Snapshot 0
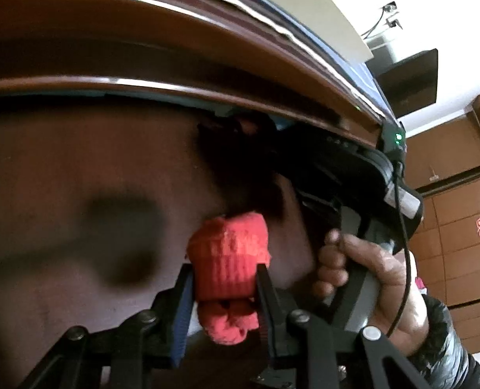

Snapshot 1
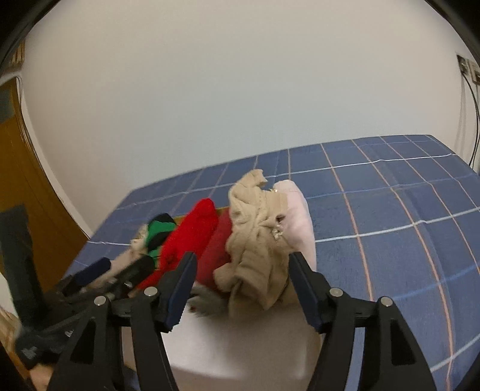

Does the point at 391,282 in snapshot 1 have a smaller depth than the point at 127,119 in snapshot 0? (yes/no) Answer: yes
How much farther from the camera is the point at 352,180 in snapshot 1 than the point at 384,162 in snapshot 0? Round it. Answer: 10cm
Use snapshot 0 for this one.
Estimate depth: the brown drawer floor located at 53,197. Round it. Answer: around 14cm
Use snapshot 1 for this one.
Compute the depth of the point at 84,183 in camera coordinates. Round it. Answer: around 83cm
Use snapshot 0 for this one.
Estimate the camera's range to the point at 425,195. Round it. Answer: around 261cm
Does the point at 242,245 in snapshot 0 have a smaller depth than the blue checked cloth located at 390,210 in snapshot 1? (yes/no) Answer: yes
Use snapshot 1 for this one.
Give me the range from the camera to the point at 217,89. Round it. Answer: around 42cm
